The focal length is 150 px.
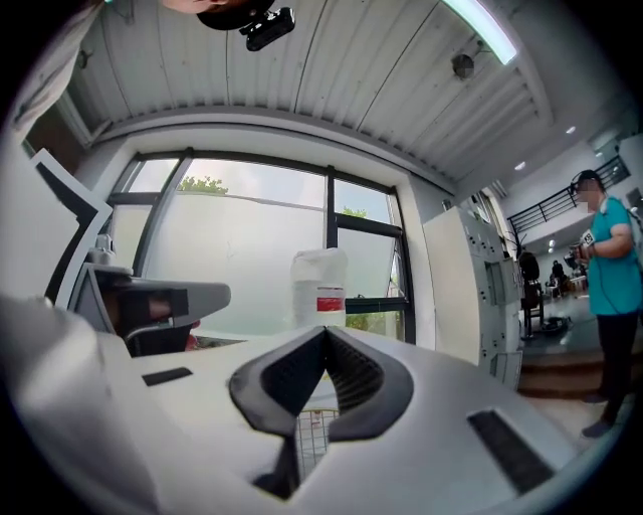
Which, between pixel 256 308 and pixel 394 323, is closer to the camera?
pixel 256 308

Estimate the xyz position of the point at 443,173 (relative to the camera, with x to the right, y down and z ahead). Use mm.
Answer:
(1863, -1265, 1856)

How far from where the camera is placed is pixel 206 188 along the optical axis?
3.962 ft

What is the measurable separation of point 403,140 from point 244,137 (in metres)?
1.81

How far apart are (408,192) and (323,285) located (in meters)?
1.71

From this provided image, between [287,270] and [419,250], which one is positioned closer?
[287,270]

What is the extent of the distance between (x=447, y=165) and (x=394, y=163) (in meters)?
0.97

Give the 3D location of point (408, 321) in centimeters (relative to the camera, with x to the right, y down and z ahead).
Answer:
(88.8, 71.6, 141.8)

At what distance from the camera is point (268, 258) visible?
1235mm

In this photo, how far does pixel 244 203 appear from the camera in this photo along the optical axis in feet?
4.23

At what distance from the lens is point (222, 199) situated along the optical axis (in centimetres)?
123.3

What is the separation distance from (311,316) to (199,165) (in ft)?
6.30

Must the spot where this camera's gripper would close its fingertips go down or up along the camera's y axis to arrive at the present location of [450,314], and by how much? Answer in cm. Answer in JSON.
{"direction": "down", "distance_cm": 45.1}

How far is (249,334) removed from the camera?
1.04 metres

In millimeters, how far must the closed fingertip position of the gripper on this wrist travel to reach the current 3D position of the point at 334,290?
524

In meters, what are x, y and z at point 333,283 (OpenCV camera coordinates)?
(0.034, 0.121, 0.624)

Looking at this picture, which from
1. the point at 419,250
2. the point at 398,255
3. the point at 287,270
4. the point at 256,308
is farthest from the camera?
the point at 398,255

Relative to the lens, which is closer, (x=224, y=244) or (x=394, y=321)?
(x=224, y=244)

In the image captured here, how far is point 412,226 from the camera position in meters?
1.56

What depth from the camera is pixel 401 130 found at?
1.36 metres

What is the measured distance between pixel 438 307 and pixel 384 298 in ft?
1.67

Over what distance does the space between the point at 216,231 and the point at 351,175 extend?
1.62 metres

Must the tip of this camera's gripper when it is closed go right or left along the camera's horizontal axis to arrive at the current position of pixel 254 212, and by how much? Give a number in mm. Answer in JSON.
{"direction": "left", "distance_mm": 638}

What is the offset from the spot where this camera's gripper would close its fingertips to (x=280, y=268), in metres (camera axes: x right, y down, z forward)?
(-0.364, 0.065, 1.141)

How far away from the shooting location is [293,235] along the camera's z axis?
1356 mm

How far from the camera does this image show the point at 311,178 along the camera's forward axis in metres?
1.61

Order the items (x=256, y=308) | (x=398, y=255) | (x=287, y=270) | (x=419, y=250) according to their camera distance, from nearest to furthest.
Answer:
(x=256, y=308), (x=287, y=270), (x=419, y=250), (x=398, y=255)
